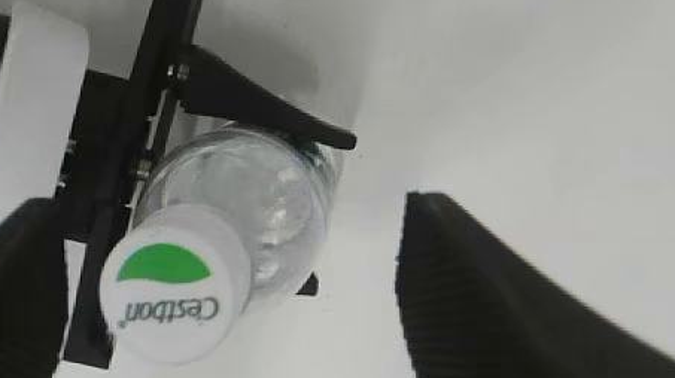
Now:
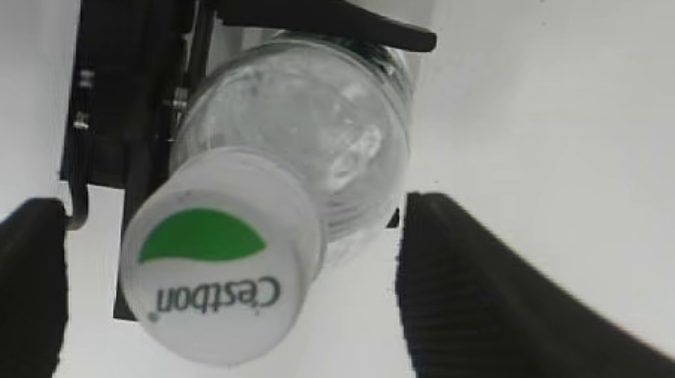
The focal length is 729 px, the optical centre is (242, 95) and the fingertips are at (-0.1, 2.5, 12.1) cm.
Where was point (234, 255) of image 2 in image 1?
[187, 279]
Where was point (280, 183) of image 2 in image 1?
[225, 232]
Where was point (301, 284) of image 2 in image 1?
[234, 307]
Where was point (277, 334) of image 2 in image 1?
[213, 342]
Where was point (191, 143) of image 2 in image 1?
[152, 205]
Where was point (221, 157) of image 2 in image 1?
[180, 210]
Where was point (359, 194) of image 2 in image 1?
[284, 256]
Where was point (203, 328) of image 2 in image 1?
[159, 334]
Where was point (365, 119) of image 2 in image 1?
[294, 199]
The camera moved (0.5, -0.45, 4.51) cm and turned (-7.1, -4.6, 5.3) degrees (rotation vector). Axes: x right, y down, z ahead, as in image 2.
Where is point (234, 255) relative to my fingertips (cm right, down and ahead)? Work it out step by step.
Same point in image 1: (187, 279)
Lens distortion: small
Without the rotation = (187, 279) rotated by (7.1, 4.6, -5.3) degrees = (259, 187)
Parallax in y = 187 - 255 = -68 px
Pixels from centre = 187 - 95 = 92 px
Depth = (focal length * move down - pixels from centre * move ahead) / parallax = (729 * (-0.45) - 92 * 4.51) / (-68) = (-328.05 - 414.92) / (-68) = -742.97 / (-68) = 10.9 cm
Right of the camera = (x - centre x) * depth / focal length = (234 - 242) * 10.9 / 729 = -0.1 cm
Down from the camera = (y - centre y) * depth / focal length = (255 - 95) * 10.9 / 729 = 2.4 cm
From the fingertips = (right, down, depth) - fingertips = (-0.1, 2.4, 10.9) - (-0.1, 2.5, 12.1) = (0.0, -0.1, -1.2) cm
Would closing now pinch that exact spot? yes
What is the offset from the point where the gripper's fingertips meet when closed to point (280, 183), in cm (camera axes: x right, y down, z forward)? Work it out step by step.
Same point in image 1: (225, 232)
Lens distortion: small
Without the rotation = (225, 232) rotated by (7.1, 4.6, -5.3) degrees = (292, 139)
Parallax in y = 139 - 183 = -44 px
Pixels from centre = 139 - 95 = 44 px
Depth = (focal length * move down - pixels from centre * move ahead) / parallax = (729 * (-0.45) - 44 * 4.51) / (-44) = (-328.05 - 198.44) / (-44) = -526.49 / (-44) = 12.0 cm
Right of the camera = (x - centre x) * depth / focal length = (280 - 242) * 12.0 / 729 = 0.6 cm
Down from the camera = (y - centre y) * depth / focal length = (183 - 95) * 12.0 / 729 = 1.4 cm
From the fingertips = (right, down, depth) - fingertips = (0.6, 1.4, 12.0) - (-0.1, 2.5, 12.1) = (0.7, -1.1, -0.1) cm
Would closing now pinch that exact spot? maybe
